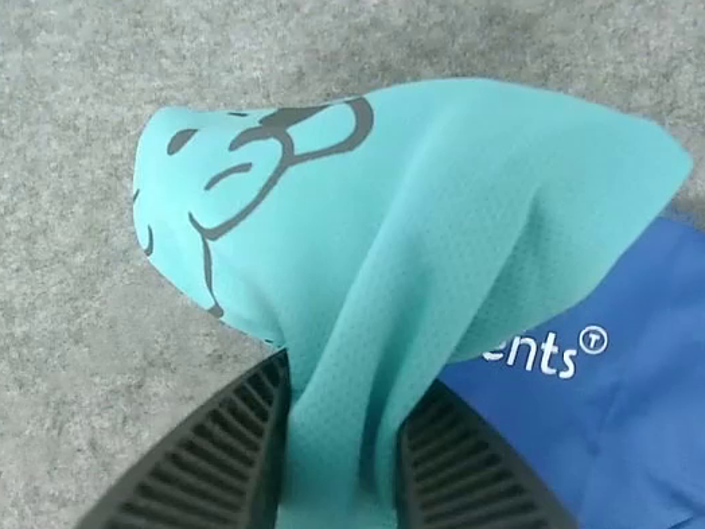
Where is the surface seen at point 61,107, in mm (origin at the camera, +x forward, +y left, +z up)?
(340, 158, 86)

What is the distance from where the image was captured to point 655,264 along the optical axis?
0.831 feet

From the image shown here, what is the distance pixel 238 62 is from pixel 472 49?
127 mm

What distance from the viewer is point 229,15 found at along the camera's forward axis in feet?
1.114

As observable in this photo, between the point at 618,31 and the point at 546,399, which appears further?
the point at 618,31

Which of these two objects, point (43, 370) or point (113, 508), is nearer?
point (113, 508)

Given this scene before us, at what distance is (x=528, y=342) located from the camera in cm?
24.8

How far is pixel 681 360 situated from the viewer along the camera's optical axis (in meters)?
0.246

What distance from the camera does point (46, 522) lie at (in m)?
0.306

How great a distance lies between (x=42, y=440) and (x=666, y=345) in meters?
0.298

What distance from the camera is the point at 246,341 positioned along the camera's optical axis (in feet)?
1.016

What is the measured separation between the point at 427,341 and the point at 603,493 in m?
0.176

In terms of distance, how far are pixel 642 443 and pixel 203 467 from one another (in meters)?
0.208

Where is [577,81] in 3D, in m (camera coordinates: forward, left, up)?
(0.315, -0.119, 0.096)

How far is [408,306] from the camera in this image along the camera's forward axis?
10.9cm

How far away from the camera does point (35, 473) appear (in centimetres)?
31.0

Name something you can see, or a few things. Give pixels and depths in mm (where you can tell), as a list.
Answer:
- teal shirt [424,225]
- blue shirt [653,388]: 245 mm

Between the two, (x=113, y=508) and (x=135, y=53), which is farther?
(x=135, y=53)
